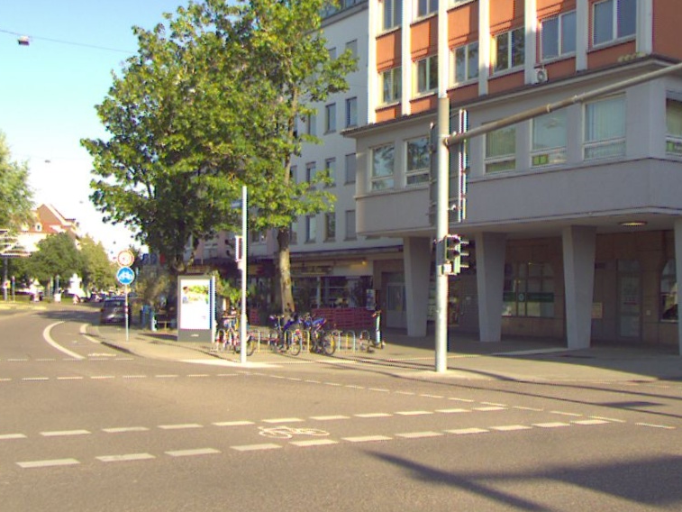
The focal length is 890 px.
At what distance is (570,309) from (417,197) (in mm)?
6775

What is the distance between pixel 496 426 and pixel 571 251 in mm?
20757

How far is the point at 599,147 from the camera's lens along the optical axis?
27.2m

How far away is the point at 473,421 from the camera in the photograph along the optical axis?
435 inches

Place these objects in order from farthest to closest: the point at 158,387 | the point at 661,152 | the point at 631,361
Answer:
the point at 661,152 → the point at 631,361 → the point at 158,387

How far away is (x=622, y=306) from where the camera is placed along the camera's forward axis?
112 ft

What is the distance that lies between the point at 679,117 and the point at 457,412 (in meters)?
18.1

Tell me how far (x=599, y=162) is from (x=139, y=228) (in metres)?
24.0

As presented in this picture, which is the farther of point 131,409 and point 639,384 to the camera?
point 639,384

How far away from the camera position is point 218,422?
10516 millimetres

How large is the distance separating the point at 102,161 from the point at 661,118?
2446cm

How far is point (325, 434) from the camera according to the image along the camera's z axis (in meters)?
9.65

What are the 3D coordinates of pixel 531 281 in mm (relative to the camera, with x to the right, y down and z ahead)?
(8128, 1091, 39046)

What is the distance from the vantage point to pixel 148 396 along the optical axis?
525 inches

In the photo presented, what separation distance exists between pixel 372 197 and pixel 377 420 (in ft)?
81.8

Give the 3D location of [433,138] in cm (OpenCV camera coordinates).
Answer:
(229, -283, 2277)

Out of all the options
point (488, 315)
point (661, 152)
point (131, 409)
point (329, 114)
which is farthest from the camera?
point (329, 114)

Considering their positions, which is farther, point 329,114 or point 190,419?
point 329,114

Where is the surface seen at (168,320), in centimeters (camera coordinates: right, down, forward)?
(-777, 276, 3949)

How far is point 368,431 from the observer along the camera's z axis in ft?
32.9

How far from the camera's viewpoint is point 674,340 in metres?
31.9

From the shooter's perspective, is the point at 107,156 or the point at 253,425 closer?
the point at 253,425

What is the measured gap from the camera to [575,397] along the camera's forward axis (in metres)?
14.6
